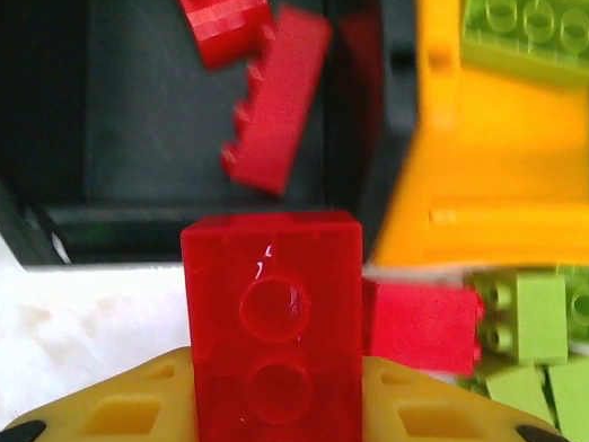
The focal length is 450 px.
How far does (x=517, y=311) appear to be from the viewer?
16.5 centimetres

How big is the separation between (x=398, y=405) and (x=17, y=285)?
0.539ft

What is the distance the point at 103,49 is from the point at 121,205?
0.266ft

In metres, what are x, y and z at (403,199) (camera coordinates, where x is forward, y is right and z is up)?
(0.134, 0.032, 0.007)

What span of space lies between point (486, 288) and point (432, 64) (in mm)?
102

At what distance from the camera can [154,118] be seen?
0.181 metres

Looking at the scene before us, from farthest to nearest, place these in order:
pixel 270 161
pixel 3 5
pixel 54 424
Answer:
pixel 270 161, pixel 3 5, pixel 54 424

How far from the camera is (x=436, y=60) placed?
0.113 meters

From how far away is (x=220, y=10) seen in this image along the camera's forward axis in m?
0.167

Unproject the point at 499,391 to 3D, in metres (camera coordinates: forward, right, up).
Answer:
(0.164, 0.074, -0.062)

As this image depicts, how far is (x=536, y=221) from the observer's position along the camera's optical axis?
0.152m

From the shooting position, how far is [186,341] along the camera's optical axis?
18.1cm

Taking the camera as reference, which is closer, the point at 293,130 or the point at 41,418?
the point at 41,418

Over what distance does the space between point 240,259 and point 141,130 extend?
0.124 metres

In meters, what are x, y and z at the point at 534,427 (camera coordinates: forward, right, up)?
(0.065, 0.034, -0.030)

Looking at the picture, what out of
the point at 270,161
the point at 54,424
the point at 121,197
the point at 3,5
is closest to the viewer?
the point at 54,424

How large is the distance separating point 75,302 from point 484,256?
0.157 metres

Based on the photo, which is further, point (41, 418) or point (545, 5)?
point (545, 5)

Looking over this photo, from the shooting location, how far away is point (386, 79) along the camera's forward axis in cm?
11.3

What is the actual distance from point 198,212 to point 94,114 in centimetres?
7.6

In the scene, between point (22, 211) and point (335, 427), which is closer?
point (335, 427)

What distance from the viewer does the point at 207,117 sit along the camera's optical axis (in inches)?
7.21

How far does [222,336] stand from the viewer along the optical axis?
7.8 cm
